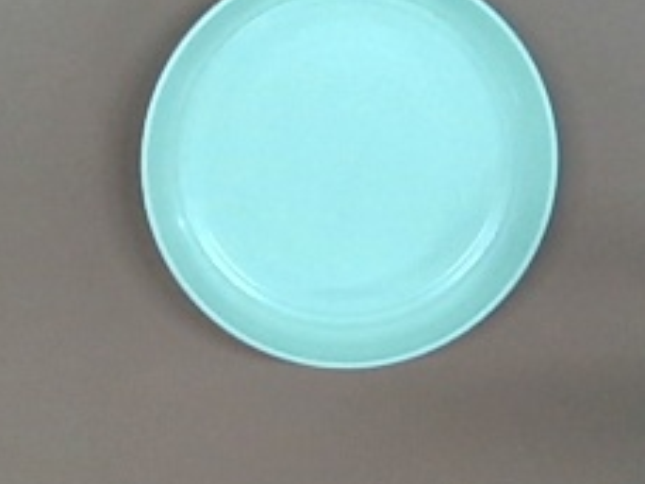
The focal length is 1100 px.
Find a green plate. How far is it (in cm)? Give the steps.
Position in the image: (349, 159)
Edge pixels: (140, 162), (558, 162)
Span in the image = 558 - 140 = 418 px
Actual span ≈ 19.9 cm
Distance from the camera = focal length * actual span / span in the image = 1100 * 19.9 / 418 = 52.4 cm
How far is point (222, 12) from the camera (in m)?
0.503
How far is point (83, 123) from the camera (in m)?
0.537
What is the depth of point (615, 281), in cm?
56.3
